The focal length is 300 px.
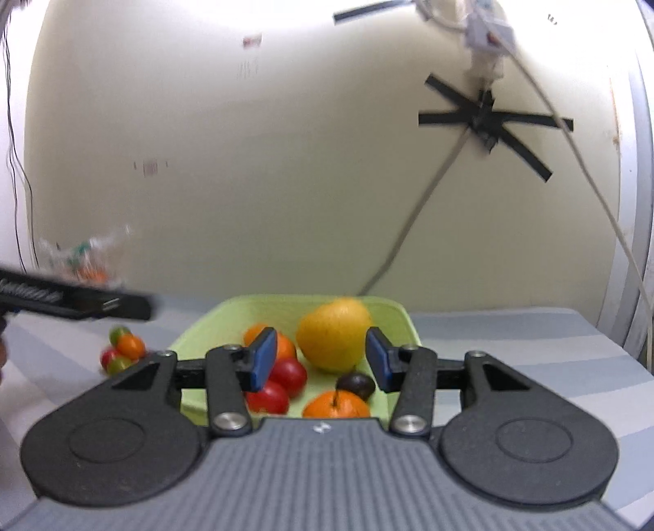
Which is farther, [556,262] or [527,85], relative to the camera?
[556,262]

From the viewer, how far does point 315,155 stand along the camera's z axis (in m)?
0.38

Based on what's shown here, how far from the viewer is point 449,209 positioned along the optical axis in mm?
357

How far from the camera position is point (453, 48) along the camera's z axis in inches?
11.61

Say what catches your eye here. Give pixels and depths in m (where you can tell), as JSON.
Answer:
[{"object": "green basket", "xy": [229, 315], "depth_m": 0.281}, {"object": "dark fruit", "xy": [356, 384], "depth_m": 0.202}, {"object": "striped tablecloth", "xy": [511, 339], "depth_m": 0.284}, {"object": "big yellow fruit", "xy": [333, 339], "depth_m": 0.230}, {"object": "cable", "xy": [409, 221]}]

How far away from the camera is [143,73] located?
0.40m

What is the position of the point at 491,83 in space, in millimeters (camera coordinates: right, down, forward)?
(217, -230, 291)

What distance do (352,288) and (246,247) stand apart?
0.16 metres

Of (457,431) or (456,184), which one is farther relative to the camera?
(456,184)

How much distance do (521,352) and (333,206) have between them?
0.29 m

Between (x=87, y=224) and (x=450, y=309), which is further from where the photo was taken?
(x=87, y=224)

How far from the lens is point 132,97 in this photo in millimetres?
415

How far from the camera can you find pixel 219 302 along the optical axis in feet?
1.46

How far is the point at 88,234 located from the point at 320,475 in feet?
2.28

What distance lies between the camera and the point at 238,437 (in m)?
0.05

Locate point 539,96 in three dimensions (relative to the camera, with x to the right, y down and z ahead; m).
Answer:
(0.293, -0.225, 0.281)

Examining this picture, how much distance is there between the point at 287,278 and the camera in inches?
17.01

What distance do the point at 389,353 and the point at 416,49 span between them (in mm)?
386
